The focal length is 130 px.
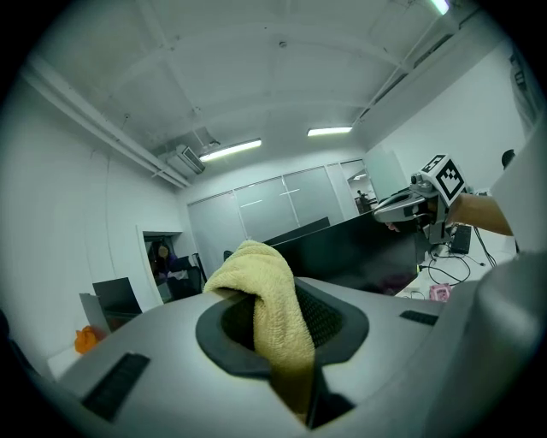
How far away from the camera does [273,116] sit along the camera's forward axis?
2.507 metres

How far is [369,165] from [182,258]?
189.09 inches

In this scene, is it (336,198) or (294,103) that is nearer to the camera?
(294,103)

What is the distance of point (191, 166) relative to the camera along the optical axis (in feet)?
7.948

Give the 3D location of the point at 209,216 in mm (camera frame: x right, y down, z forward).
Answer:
(-1469, 19, 2722)

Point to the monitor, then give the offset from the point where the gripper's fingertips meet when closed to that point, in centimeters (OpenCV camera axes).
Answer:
(342,253), offset (19.6, 6.1, 24.6)

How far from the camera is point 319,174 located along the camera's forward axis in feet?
10.069

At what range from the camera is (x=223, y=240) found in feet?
8.850

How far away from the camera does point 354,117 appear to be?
2.948 metres

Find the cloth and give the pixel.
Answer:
(266,298)

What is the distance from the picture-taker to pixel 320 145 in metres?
3.148

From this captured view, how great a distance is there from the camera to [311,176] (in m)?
3.042

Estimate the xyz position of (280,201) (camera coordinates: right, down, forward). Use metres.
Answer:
(0.132, -0.332, 2.899)

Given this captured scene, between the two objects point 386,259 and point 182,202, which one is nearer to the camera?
point 386,259

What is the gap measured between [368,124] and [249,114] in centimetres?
335.7

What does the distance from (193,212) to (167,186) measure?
84.9cm

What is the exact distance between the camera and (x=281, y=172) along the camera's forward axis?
2973 millimetres

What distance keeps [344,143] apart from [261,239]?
3.610m
